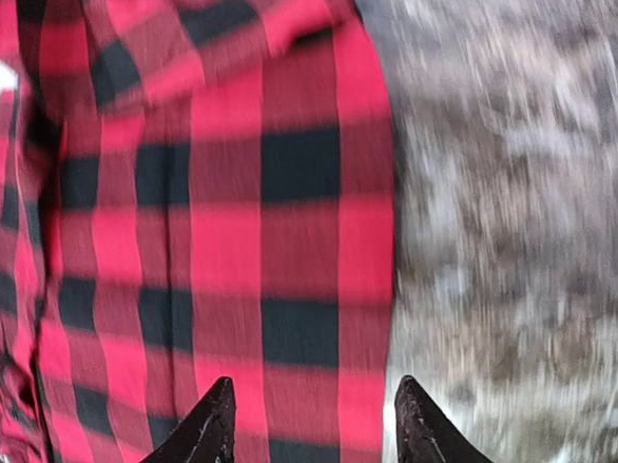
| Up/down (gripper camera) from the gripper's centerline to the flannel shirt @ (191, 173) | up |
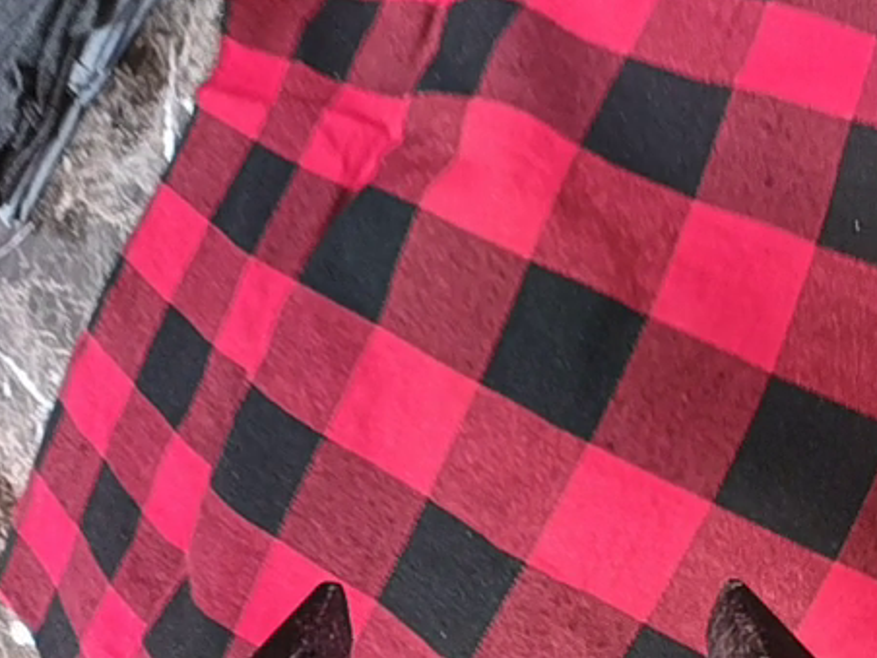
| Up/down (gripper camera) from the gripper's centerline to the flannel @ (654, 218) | up |
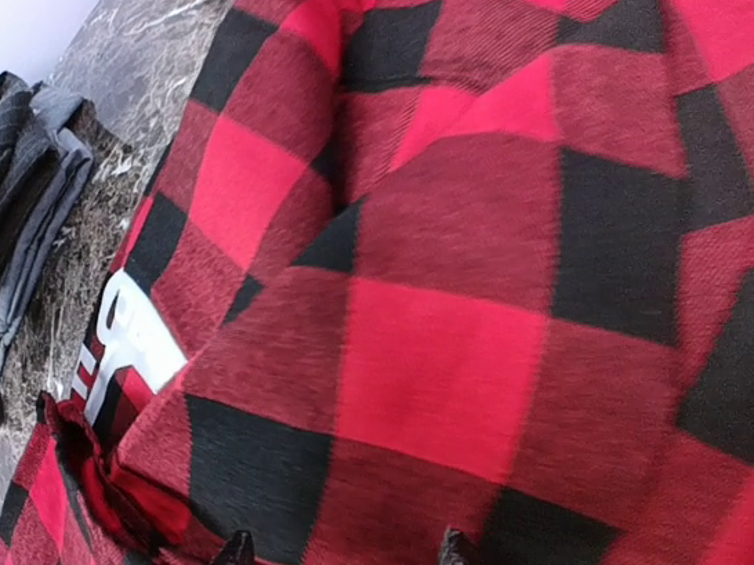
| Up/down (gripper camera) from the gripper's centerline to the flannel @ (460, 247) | up |
